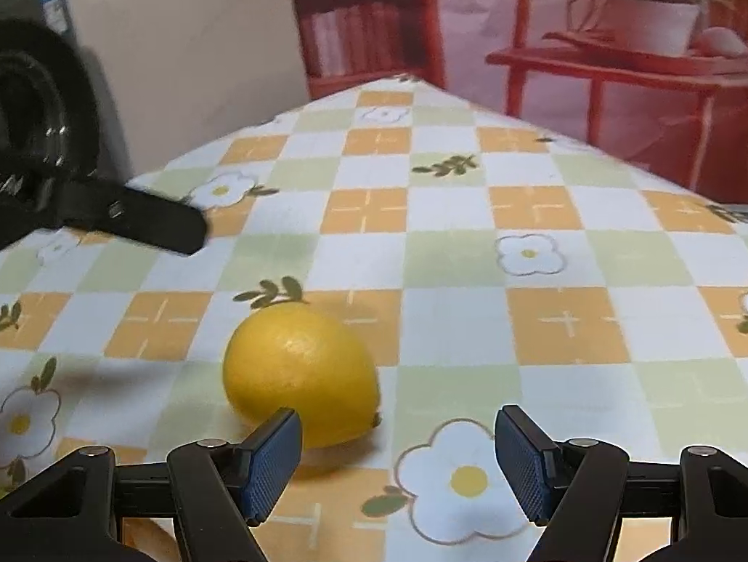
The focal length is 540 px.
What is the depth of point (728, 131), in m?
0.737
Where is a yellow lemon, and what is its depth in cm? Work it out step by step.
Pixel: (301, 375)
Edges: (229, 343), (377, 406)
Size in the image = sqrt((377 - 229)**2 + (406 - 343)**2) = 161 px
True size ~ 6.2 cm
Distance from the camera = focal length * true size / size in the image = 540 * 6.2 / 161 = 20.8 cm
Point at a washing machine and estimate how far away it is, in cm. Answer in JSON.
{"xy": [10, 87], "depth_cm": 88.8}
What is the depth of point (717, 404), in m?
0.208
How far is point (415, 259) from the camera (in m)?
0.309
